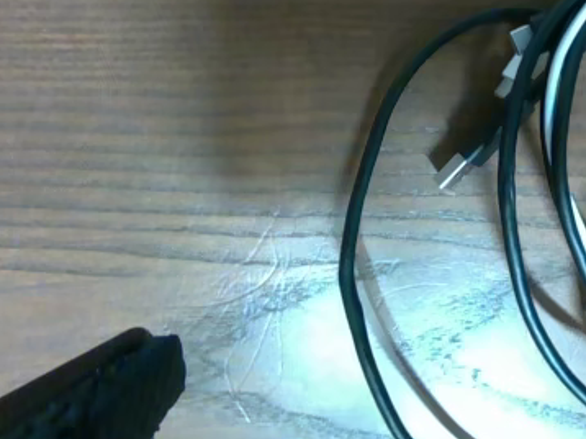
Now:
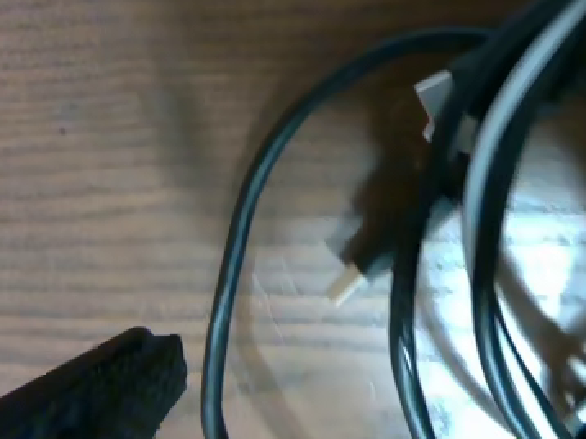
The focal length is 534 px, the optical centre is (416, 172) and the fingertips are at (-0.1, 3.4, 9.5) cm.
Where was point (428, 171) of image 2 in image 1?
[515, 82]
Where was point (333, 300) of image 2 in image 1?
[436, 187]
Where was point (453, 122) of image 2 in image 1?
[530, 52]
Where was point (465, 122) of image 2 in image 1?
[537, 53]
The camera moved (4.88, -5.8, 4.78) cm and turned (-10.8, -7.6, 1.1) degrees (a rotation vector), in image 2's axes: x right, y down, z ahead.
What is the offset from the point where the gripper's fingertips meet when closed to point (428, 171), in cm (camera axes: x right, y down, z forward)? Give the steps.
In image 1: (515, 82)
Lens distortion: small
Corrected for the turn = (515, 82) rotated by (10.8, 7.6, -1.1) degrees = (595, -35)
Shift in y = -35 − 171 = -206 px
Pixels from centre = -35 − 172 = -207 px
Depth = (focal length × move down − pixels from centre × move ahead) / shift = (534 × (-5.8) − (-207) × 4.78) / (-206) = (-3097.2 − (-989.46)) / (-206) = -2107.74 / (-206) = 10.2 cm
Right of the camera = (x − centre x) × depth / focal length = (428 − 416) × 10.2 / 534 = 0.2 cm
Down from the camera = (y − centre y) × depth / focal length = (171 − 172) × 10.2 / 534 = 0.0 cm
From the fingertips = (right, down, depth) − fingertips = (0.2, 0.0, 10.2) − (-0.1, 3.4, 9.5) = (0.3, -3.4, 0.7) cm
Between the fingers? no
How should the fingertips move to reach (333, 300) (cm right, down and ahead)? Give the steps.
In image 1: (436, 187)
Lens distortion: small
Corrected for the turn = (436, 187) rotated by (10.8, 7.6, -1.1) degrees = (508, 84)
Shift in y = 84 − 300 = -216 px
Pixels from centre = 84 − 172 = -88 px
Depth = (focal length × move down − pixels from centre × move ahead) / shift = (534 × (-5.8) − (-88) × 4.78) / (-216) = (-3097.2 − (-420.64)) / (-216) = -2676.56 / (-216) = 12.4 cm
Right of the camera = (x − centre x) × depth / focal length = (333 − 416) × 12.4 / 534 = -1.9 cm
Down from the camera = (y − centre y) × depth / focal length = (300 − 172) × 12.4 / 534 = 3.0 cm
From the fingertips = (right, down, depth) − fingertips = (-1.9, 3.0, 12.4) − (-0.1, 3.4, 9.5) = (-1.8, -0.4, 2.9) cm
Between the fingers? no
